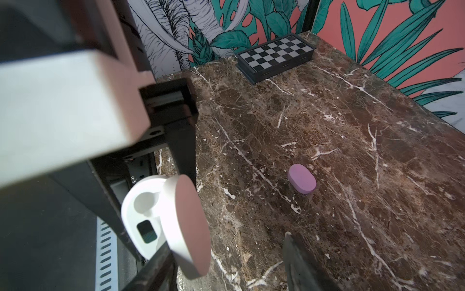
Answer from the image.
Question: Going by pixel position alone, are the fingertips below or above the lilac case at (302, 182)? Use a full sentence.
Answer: In the photo, the fingertips are below the lilac case at (302, 182).

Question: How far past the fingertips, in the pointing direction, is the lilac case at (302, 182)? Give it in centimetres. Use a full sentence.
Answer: In the gripper's forward direction, the gap from the tips to the lilac case measures 20.2 cm.

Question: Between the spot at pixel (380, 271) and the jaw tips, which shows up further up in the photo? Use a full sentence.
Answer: The jaw tips are further up in the photo.

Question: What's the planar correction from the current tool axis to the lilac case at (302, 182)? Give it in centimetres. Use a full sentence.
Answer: The in-plane displacement from the gripper axis to the lilac case at (302, 182) amounts to 14.6 cm right and 11.2 cm down.

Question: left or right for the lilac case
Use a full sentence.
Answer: In the photo, the lilac case is found to the right of the gripper.

